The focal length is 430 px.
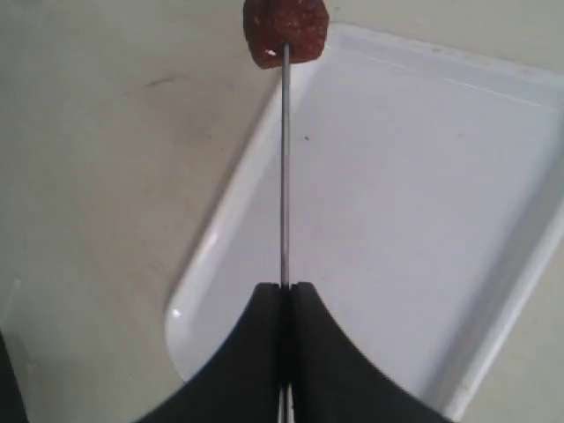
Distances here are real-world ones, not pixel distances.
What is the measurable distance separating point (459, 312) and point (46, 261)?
0.424 meters

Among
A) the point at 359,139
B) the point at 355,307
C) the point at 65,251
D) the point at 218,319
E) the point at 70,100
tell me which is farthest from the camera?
the point at 70,100

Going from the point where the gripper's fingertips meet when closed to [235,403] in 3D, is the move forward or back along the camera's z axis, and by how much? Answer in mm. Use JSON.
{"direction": "back", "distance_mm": 55}

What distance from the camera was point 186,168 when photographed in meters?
0.359

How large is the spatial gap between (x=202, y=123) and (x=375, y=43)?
0.158m

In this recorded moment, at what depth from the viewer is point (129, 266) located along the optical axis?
37.6cm

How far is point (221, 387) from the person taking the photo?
70 millimetres

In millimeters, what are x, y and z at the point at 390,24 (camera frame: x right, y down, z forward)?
(68, -105, 270)

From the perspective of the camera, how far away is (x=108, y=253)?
400 mm

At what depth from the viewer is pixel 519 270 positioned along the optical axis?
193mm

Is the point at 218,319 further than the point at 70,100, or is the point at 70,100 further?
the point at 70,100

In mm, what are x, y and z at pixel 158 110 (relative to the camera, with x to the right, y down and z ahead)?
(-113, -78, 402)

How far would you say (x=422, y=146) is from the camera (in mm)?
238

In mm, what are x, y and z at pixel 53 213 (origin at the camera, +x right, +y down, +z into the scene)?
(-249, 21, 481)

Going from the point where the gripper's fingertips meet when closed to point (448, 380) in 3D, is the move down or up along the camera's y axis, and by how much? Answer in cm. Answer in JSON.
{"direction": "down", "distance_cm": 5.2}

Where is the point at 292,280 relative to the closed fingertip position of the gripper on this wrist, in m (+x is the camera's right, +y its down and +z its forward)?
(0.006, 0.019, 0.149)

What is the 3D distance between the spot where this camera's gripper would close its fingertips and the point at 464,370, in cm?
12.0

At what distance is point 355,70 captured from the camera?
0.276 metres

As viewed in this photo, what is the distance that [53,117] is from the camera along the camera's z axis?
0.533m

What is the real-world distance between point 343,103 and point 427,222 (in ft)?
0.312

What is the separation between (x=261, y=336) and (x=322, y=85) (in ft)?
0.749

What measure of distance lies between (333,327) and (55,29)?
2.104 feet

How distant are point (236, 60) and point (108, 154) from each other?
0.176m

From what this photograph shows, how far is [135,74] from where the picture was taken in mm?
440

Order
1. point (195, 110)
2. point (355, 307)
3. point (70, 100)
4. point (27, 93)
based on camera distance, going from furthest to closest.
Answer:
point (27, 93) > point (70, 100) > point (195, 110) > point (355, 307)

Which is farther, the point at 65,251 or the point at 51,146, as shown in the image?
the point at 51,146

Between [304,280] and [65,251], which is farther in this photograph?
[65,251]
